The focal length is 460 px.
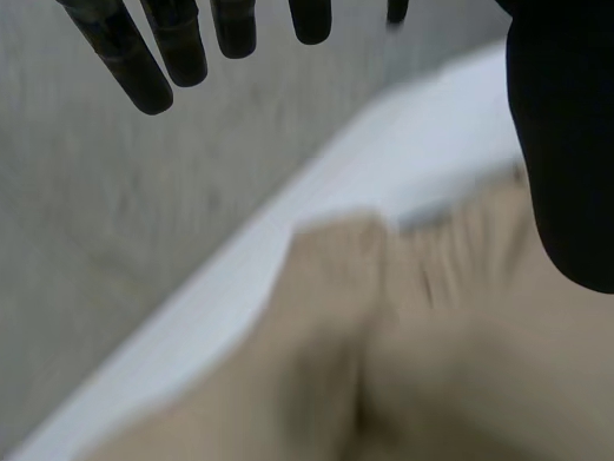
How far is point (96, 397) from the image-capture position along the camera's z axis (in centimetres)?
57.2

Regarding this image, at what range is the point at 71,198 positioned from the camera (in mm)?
628

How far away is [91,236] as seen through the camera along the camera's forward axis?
64.3 cm

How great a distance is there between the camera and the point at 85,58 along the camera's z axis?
0.637 metres

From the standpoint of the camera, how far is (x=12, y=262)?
0.589 metres

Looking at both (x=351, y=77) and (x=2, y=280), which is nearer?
(x=2, y=280)

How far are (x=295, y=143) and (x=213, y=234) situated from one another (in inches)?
9.05

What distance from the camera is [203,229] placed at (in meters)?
0.740

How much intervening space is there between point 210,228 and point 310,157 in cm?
23.6

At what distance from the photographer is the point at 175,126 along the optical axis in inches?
28.11

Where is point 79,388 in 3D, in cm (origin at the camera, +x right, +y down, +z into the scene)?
(-30.0, 20.9, 62.4)

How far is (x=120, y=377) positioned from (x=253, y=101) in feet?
1.566

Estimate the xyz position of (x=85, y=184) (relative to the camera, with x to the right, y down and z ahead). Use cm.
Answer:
(-30.1, -6.3, 63.8)

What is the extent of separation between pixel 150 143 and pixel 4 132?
0.181m

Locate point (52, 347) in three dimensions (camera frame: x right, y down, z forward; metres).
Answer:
(-0.331, 0.152, 0.616)

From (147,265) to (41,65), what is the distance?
0.987 feet

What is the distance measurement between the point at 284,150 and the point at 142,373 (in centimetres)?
44.6

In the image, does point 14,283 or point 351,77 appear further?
point 351,77

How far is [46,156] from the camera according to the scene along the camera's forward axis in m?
0.610

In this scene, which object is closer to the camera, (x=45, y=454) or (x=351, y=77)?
(x=45, y=454)

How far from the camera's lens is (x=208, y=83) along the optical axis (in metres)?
0.747
